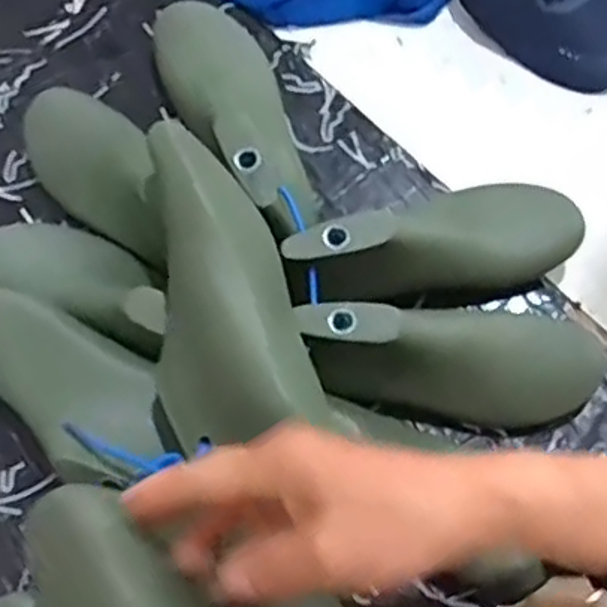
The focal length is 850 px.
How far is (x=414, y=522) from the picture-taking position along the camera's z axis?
30.4 cm

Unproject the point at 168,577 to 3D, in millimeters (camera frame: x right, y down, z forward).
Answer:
(-57, 119, 372)

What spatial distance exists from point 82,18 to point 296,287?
0.958 feet

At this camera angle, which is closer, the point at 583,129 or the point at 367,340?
the point at 367,340

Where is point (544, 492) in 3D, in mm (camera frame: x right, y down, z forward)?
(90, 70, 305)

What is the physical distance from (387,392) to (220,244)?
0.14m

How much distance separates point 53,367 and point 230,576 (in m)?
0.19

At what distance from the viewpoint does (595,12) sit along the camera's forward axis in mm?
583

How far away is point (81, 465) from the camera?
457 millimetres

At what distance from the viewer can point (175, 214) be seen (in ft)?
1.43

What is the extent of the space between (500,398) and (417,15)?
307 millimetres

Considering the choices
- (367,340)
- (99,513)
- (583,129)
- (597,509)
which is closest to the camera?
(597,509)

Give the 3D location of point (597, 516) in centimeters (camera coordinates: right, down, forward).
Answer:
(10.9, 7.9, 30.2)

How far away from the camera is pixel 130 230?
0.55 meters

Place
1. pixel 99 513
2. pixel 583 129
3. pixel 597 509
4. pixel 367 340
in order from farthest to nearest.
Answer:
1. pixel 583 129
2. pixel 367 340
3. pixel 99 513
4. pixel 597 509

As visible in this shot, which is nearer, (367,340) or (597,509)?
(597,509)

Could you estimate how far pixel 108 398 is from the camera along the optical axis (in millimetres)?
473

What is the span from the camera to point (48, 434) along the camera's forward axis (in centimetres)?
46.9

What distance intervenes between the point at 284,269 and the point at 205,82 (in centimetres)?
14.9

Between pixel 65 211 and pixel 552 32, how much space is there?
14.01 inches

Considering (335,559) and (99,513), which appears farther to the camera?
(99,513)

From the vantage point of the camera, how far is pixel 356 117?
0.59 metres

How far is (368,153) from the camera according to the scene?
57.4 cm
